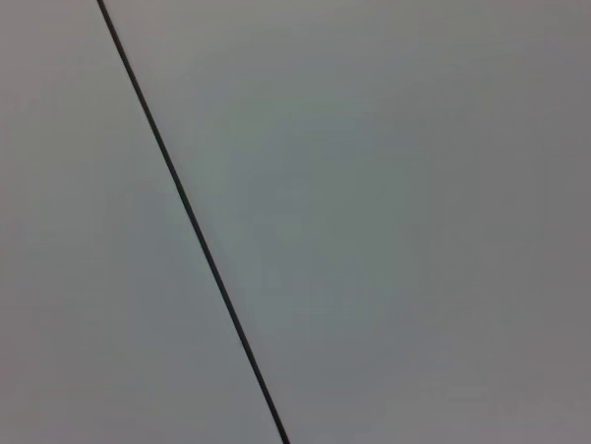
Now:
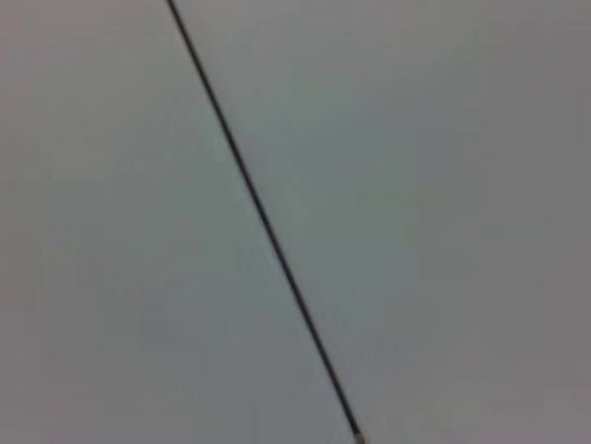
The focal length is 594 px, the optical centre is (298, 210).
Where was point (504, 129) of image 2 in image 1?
[416, 183]
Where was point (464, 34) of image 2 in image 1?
[381, 104]
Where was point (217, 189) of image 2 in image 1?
[169, 238]
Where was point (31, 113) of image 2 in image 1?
[1, 173]
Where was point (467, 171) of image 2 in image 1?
[386, 220]
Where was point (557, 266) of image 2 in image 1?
[463, 300]
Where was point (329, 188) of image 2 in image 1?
[268, 236]
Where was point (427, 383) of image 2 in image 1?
[355, 407]
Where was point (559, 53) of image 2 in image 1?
[460, 119]
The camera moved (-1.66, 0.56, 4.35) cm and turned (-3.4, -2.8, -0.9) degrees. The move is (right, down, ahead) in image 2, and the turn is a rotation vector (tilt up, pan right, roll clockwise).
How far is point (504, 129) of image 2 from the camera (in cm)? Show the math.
Same point in image 1: (416, 183)
Lens distortion: small
Without the rotation = (416, 183) rotated by (3.4, 2.8, 0.9) degrees = (448, 149)
Parallax in x = 448 - 504 = -56 px
Pixels from centre = 448 - 298 = 150 px
Depth = (focal length * move right - pixels from centre * move ahead) / parallax = (594 * (-1.66) - 150 * 4.35) / (-56) = (-986.04 - 652.5) / (-56) = -1638.54 / (-56) = 29.3 cm
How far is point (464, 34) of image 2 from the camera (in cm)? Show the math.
Same point in image 1: (381, 104)
Lens distortion: small
Without the rotation = (381, 104) rotated by (3.4, 2.8, 0.9) degrees = (414, 68)
Parallax in x = 414 - 464 = -50 px
Pixels from centre = 414 - 298 = 116 px
Depth = (focal length * move right - pixels from centre * move ahead) / parallax = (594 * (-1.66) - 116 * 4.35) / (-50) = (-986.04 - 504.6) / (-50) = -1490.64 / (-50) = 29.8 cm
